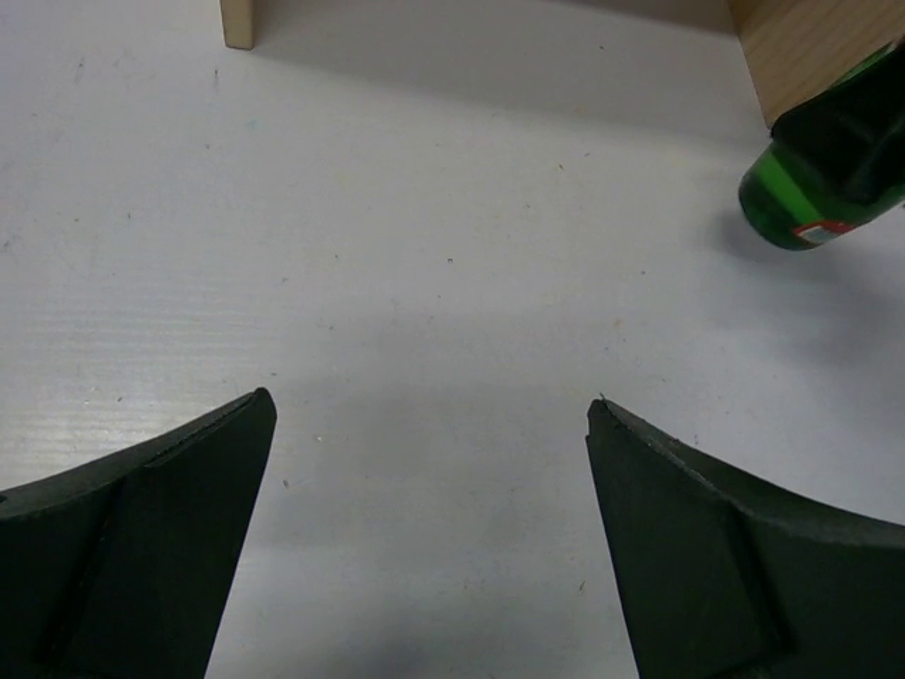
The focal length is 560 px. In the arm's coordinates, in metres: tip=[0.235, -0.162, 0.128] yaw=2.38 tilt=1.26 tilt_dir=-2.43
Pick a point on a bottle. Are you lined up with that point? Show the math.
Bottle: at (827, 176)
Where the gripper would land if lowered straight down: (360, 468)
Error right in the image ≈ 0.184 m
Error up in the image ≈ 0.124 m
Image right, in the arm's axes = (cos(yaw), sin(yaw)) = (cos(2.38), sin(2.38)) = (-0.724, 0.690)
Image up, in the arm's axes = (-sin(yaw), cos(yaw)) = (-0.690, -0.724)
Move = error right × image right + error up × image up = 0.184 × (-0.724, 0.690) + 0.124 × (-0.690, -0.724) = (-0.219, 0.037) m
Target = tip + move = (0.235, -0.162) + (-0.219, 0.037) = (0.016, -0.125) m
Distance to move = √((-0.219)² + 0.037²) = 0.222 m
Lined up (within 0.02 m)? 0.222 ≥ 0.02, so no
